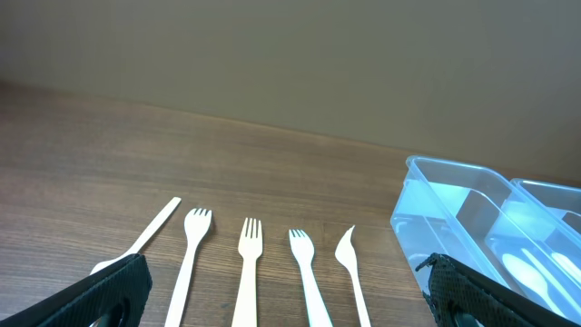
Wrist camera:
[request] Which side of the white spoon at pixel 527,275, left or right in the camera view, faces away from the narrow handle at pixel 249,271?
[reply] Right
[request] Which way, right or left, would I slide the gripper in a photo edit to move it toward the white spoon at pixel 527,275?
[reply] Right
